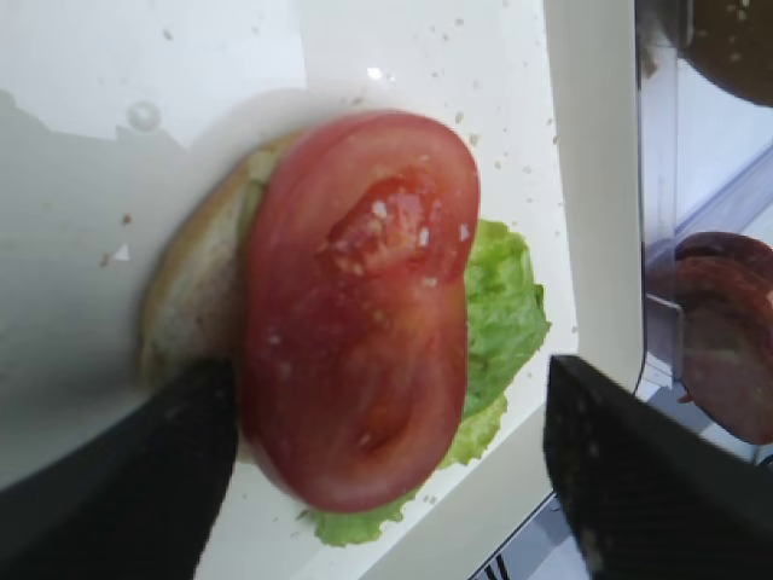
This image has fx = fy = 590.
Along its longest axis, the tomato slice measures 9 cm.
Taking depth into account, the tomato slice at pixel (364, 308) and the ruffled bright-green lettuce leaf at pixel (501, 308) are 5 cm apart.
